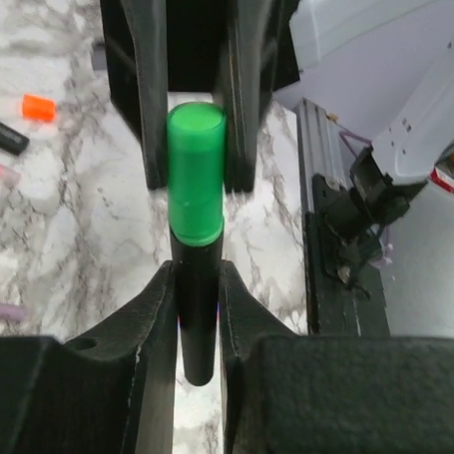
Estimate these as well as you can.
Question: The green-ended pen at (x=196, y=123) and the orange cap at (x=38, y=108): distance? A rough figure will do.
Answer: 39 cm.

